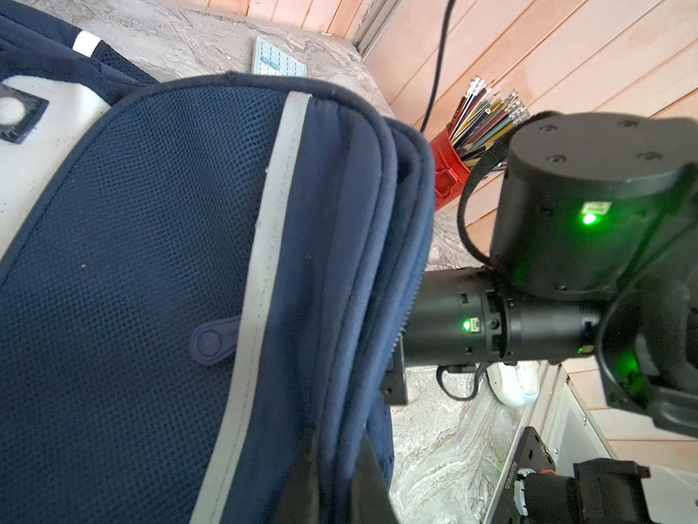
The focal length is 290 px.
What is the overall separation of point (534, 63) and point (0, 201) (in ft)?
2.203

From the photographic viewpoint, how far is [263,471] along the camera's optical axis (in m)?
0.093

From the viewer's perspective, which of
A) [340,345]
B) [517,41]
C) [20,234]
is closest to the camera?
[340,345]

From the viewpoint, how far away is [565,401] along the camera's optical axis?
0.576 metres

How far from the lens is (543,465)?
44.7 centimetres

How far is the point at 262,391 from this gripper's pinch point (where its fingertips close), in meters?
0.029

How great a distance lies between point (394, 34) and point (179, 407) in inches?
28.80

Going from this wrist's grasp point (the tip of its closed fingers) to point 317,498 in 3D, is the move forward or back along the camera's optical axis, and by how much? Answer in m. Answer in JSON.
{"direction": "back", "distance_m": 0.028}

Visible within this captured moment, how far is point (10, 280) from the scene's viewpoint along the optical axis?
118 millimetres

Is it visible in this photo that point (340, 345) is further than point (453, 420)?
No

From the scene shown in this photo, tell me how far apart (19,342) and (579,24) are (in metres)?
0.704

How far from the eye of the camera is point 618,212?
104mm

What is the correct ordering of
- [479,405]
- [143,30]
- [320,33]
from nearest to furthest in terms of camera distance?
[143,30]
[479,405]
[320,33]

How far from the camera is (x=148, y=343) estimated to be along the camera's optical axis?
0.113 m

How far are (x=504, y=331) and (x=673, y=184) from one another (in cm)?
8.1

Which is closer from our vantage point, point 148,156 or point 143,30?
point 148,156

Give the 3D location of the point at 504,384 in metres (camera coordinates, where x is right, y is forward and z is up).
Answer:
(0.226, 0.438, -0.169)

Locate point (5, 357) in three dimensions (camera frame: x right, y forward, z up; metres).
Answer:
(-0.139, 0.110, -0.036)

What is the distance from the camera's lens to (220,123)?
0.433 feet

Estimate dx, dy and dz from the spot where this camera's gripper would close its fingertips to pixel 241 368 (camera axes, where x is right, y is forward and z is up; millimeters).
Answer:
(-34, 14, 16)

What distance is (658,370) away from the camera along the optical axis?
0.126 meters

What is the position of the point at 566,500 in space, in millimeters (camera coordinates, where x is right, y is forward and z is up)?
(249, 344, -257)

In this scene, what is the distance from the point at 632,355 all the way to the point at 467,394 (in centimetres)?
31.9

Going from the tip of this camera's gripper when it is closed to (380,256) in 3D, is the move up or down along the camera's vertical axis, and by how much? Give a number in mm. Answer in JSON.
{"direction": "up", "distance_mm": 55}

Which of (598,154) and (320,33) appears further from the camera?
(320,33)

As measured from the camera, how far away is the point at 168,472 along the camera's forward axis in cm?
9.9

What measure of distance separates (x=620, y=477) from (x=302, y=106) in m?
0.446
